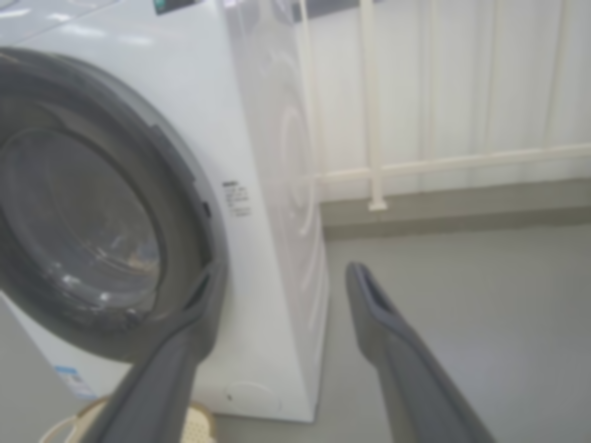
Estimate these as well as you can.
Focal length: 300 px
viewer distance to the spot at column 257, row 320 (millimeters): 452
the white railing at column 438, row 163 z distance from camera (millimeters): 1213
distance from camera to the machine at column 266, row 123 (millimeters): 401
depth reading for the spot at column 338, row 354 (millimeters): 712
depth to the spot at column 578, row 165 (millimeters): 1236
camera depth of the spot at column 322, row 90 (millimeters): 1209
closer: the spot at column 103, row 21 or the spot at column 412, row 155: spot at column 103, row 21
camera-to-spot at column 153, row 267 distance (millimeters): 470
